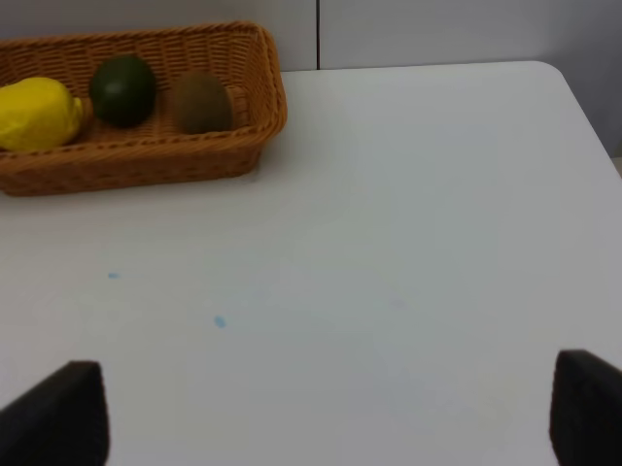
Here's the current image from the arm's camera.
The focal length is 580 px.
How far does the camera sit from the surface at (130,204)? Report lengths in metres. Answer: 0.537 m
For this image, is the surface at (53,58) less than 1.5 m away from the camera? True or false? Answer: true
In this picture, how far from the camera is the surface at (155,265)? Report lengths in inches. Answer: 19.2 in
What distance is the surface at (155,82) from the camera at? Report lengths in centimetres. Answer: 58.7 cm
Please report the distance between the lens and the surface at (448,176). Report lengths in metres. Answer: 0.561 m
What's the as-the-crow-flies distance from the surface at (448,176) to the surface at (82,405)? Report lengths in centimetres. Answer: 49.3 cm
